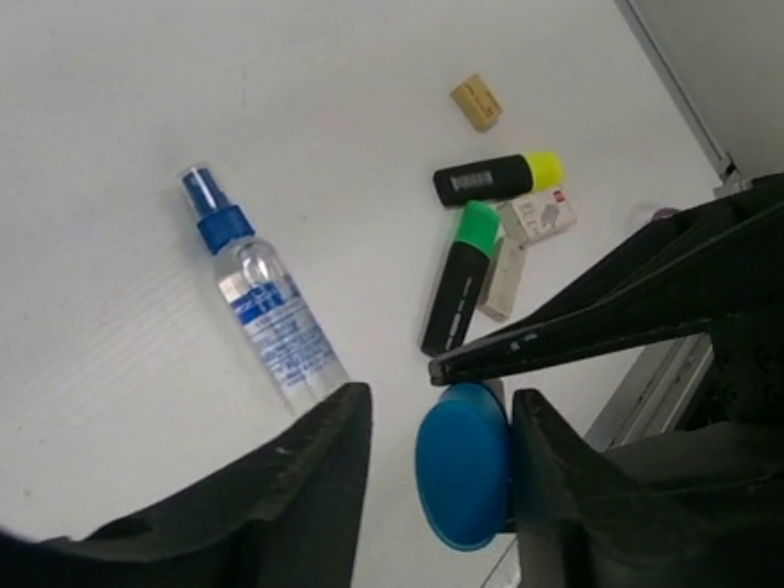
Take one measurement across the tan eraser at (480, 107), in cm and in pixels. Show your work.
True size: about 3.4 cm
Opposite edges: (463, 82), (493, 124)
Apparent size = sqrt((493 - 463)^2 + (124 - 82)^2) = 52 px
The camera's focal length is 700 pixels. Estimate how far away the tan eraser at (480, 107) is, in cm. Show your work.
Distance from the camera = focal length * true size / apparent size = 700 * 3.4 / 52 = 45.8 cm
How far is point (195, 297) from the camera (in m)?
0.330
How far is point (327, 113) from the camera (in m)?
0.402
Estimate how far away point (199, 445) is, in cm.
31.6
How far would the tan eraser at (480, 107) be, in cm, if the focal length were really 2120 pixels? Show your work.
Distance from the camera = focal length * true size / apparent size = 2120 * 3.4 / 52 = 138.6 cm
